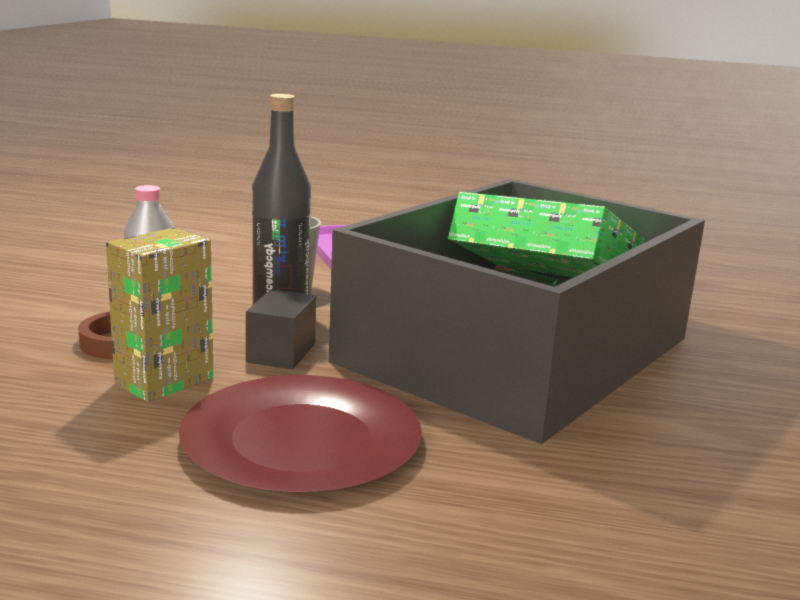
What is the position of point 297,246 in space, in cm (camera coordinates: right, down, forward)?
(-13.3, -7.0, 120.8)

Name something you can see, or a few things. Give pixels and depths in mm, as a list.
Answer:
- box (280, 328): 1104 mm

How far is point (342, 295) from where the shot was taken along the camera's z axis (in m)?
1.103

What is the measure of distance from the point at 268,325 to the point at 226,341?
0.107 m

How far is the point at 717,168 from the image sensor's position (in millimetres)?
2395

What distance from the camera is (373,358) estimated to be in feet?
3.601

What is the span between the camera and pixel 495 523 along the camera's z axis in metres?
0.838

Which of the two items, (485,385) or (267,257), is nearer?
(485,385)

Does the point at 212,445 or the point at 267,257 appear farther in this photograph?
the point at 267,257

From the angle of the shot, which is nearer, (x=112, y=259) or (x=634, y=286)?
(x=112, y=259)

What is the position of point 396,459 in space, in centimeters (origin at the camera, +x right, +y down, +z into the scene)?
(-0.3, 15.6, 90.8)

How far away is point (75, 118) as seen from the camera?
8.448 ft

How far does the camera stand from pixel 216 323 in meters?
1.243

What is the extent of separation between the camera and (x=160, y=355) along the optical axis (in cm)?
101.6

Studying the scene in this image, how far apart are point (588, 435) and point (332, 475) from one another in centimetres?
29.6

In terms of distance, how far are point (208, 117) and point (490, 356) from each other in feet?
6.307

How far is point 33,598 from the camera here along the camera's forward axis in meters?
0.711

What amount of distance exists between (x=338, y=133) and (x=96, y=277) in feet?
4.241
